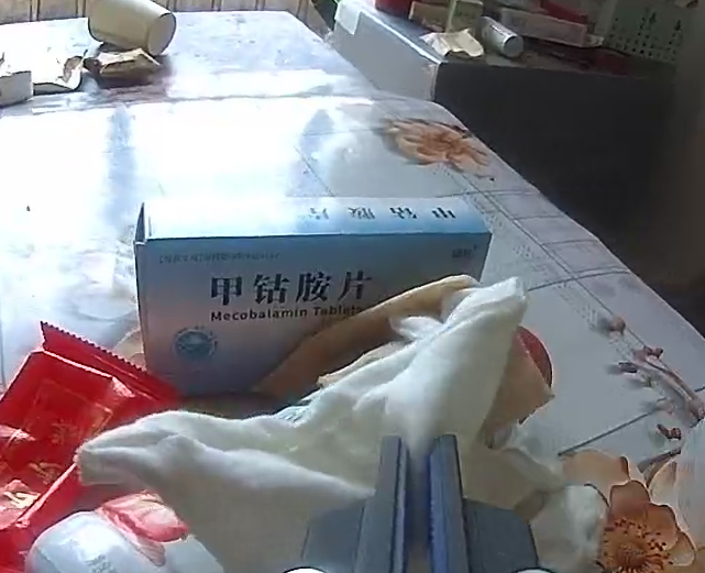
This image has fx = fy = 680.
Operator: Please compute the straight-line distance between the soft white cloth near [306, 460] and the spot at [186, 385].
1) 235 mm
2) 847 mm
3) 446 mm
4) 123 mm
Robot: 4
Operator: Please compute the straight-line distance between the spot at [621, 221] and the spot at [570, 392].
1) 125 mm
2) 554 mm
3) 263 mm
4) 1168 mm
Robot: 4
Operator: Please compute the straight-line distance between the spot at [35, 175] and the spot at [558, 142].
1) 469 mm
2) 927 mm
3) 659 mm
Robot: 2
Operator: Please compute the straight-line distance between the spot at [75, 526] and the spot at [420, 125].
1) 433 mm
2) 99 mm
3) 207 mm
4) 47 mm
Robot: 1
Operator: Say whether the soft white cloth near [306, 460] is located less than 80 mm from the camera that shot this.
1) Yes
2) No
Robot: 2
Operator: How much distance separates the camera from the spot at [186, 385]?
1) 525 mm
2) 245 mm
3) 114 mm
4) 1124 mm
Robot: 2
